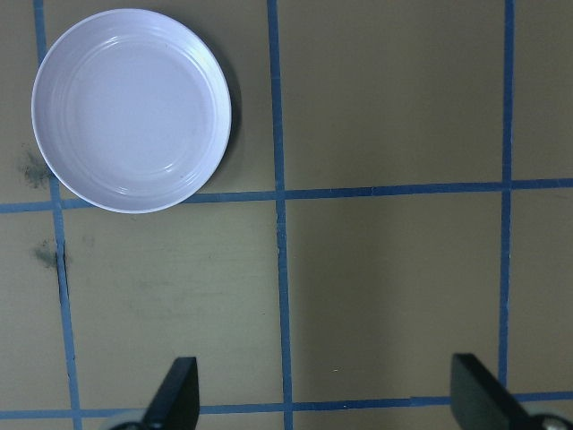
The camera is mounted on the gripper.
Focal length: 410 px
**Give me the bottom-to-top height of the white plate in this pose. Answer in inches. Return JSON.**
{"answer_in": 0.9}

